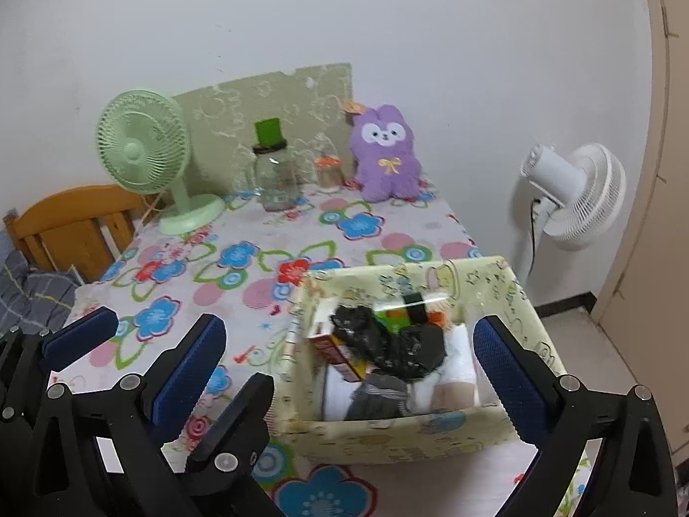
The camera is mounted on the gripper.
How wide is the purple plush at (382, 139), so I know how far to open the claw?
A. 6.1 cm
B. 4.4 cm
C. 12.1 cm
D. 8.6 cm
C

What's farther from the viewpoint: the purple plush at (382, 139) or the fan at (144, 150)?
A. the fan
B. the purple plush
B

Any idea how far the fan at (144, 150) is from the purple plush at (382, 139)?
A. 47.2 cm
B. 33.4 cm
A

